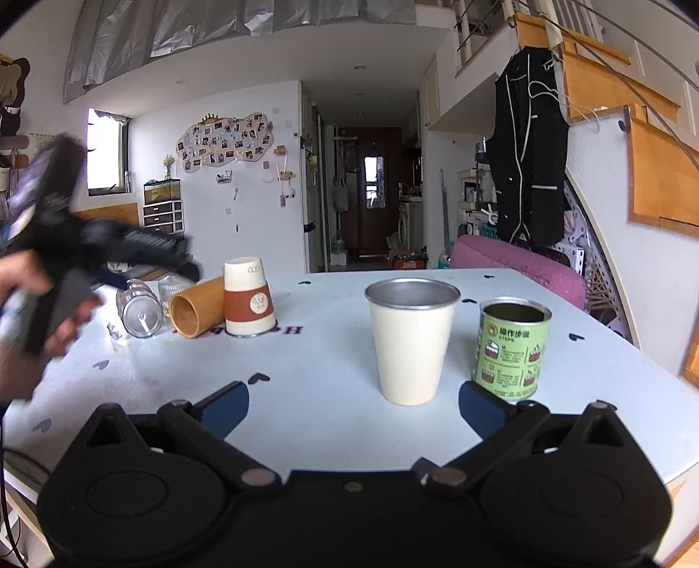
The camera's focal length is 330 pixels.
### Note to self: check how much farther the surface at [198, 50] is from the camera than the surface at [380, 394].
roughly 103.6 centimeters

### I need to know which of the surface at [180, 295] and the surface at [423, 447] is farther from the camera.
the surface at [180, 295]

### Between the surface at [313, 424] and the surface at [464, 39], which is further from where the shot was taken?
the surface at [464, 39]

